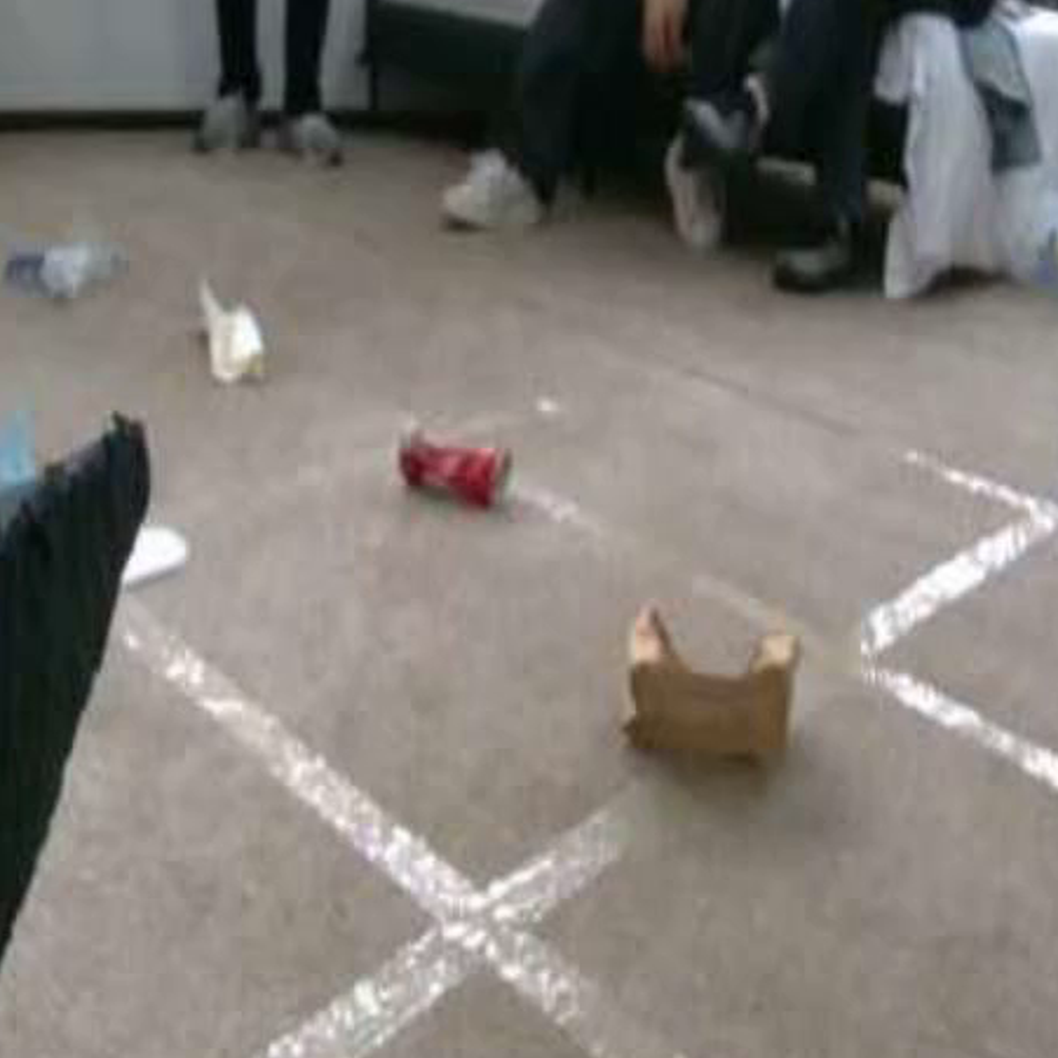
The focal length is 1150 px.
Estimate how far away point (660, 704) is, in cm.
96.9
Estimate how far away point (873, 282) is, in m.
2.744
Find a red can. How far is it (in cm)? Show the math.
Position in the image: (453, 468)
Edges: (394, 460), (507, 482)
Span in pixels = sqrt((507 - 394)^2 + (482 - 460)^2) = 115 px
Actual span ≈ 14.0 cm
Distance = focal length * actual span / span in pixels = 1150 * 14.0 / 115 = 140.0 cm
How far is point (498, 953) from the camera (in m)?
0.764
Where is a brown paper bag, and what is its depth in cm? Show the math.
Position in the image: (711, 690)
Edges: (628, 677), (790, 702)
Span in pixels = sqrt((790 - 628)^2 + (702 - 677)^2) = 164 px
Actual span ≈ 13.6 cm
Distance = focal length * actual span / span in pixels = 1150 * 13.6 / 164 = 95.4 cm
